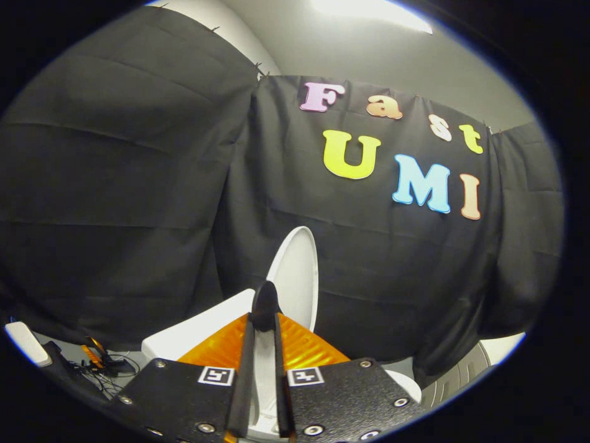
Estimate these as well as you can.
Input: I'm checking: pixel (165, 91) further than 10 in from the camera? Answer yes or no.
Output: yes
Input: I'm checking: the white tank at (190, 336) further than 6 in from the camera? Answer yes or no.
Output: yes
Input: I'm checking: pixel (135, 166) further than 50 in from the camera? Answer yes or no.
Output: no
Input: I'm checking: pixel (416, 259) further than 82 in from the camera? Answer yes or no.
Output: no
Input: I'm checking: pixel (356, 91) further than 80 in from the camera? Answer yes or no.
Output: no
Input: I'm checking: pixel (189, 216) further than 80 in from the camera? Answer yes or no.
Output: no
